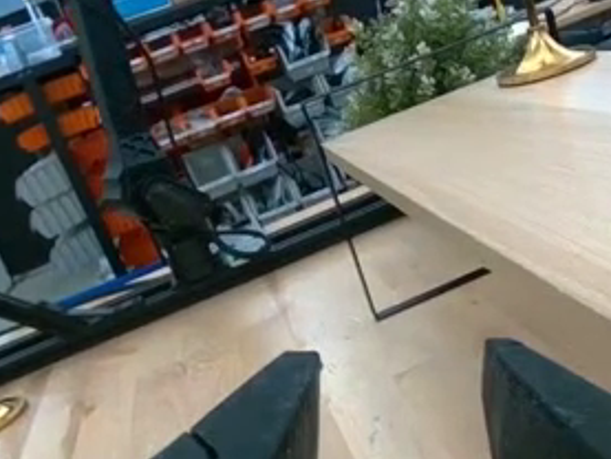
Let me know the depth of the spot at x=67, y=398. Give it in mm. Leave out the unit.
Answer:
649
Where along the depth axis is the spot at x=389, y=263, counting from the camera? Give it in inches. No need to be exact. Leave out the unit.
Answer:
27
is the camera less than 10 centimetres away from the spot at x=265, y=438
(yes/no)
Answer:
yes
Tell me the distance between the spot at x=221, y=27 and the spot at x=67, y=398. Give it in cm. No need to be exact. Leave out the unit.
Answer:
184
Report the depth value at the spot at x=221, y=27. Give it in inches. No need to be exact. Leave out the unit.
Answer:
91
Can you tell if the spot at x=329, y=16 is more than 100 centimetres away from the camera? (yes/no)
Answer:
yes
